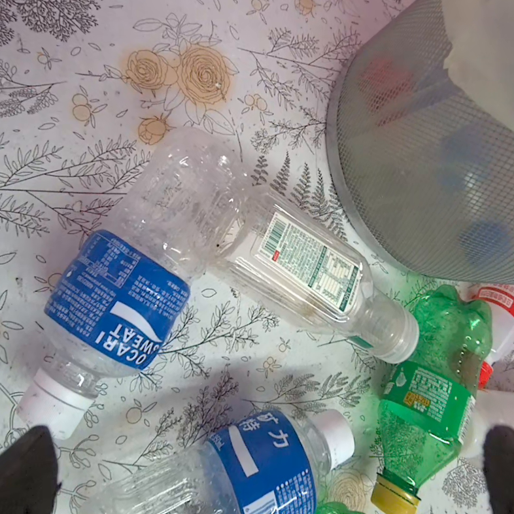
<question>If someone meant to list the yellow cap at (399, 504) and the blue label at (119, 300) from right to left but mistakenly went left to right, which would they name first, the blue label at (119, 300) or the yellow cap at (399, 504)?
(1) the blue label
(2) the yellow cap</question>
<answer>(1)</answer>
<question>Of the green bottle at (429, 390) and the blue label at (119, 300), is the green bottle at (429, 390) the one that isn't nearer the camera?
(1) yes
(2) no</question>
<answer>(1)</answer>
<question>Suppose the yellow cap at (399, 504) is dragged straight away from the blue label at (119, 300). Which way does it move in the camera's view, left or right?
(1) left
(2) right</question>
<answer>(2)</answer>
<question>To touch the blue label at (119, 300), would the camera have to travel farther than the green bottle at (429, 390) is from it?
(1) no
(2) yes</question>
<answer>(1)</answer>
<question>Suppose you tipped the photo onto its side so its top edge faced right. Which of the blue label at (119, 300) or the green bottle at (429, 390) would sit nearer the right edge?
(1) the blue label
(2) the green bottle</question>
<answer>(1)</answer>
<question>Which of the yellow cap at (399, 504) or the green bottle at (429, 390) leaves more empty space between itself and the top of the image?
(1) the green bottle
(2) the yellow cap</question>
<answer>(2)</answer>
